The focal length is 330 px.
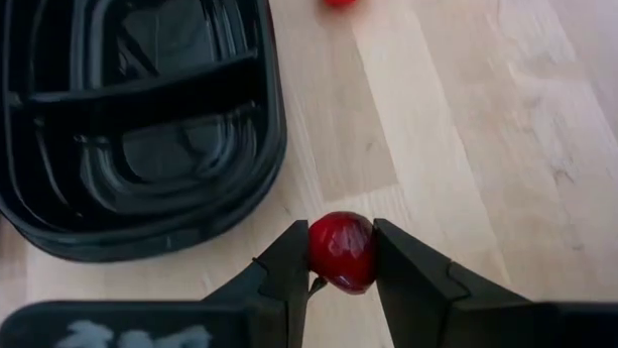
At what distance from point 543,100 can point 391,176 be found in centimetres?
11.7

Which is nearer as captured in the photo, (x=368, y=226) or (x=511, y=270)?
(x=368, y=226)

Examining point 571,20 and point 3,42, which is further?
point 571,20

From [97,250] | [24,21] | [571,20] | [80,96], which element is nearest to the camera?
[97,250]

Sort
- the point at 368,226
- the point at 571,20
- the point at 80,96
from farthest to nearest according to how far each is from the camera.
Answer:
1. the point at 571,20
2. the point at 80,96
3. the point at 368,226

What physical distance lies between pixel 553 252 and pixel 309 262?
0.18 metres

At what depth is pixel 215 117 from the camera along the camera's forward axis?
0.21m

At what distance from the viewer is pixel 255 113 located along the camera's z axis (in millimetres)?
207

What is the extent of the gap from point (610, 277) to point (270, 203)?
205 millimetres

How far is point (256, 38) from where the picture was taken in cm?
18.6

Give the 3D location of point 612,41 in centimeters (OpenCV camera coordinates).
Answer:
(21.0, -9.2, 22.6)

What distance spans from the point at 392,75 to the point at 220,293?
20.1cm

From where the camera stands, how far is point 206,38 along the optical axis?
23.2 cm

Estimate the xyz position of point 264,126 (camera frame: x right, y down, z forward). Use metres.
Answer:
(-0.023, -0.024, 0.168)

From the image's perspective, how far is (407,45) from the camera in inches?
9.03

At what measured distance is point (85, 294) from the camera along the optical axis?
0.636 feet

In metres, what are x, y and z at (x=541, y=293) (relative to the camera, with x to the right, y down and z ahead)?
(0.135, 0.069, 0.188)

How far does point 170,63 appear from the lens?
0.753ft

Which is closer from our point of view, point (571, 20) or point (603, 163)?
point (603, 163)

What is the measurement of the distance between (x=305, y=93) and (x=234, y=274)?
0.413ft

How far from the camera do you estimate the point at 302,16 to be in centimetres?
23.7

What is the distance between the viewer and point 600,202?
0.20 m

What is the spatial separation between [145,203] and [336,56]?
0.16 m
